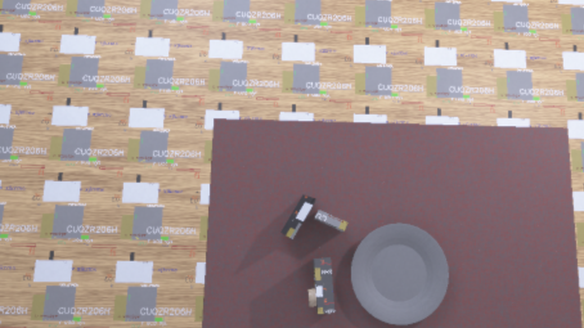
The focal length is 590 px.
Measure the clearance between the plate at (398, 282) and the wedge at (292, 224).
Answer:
5 inches
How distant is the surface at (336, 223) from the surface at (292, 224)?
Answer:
3 inches
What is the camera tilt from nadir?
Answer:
9 deg
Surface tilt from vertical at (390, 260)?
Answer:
90 deg
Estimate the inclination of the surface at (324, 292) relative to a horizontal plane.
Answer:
0 deg
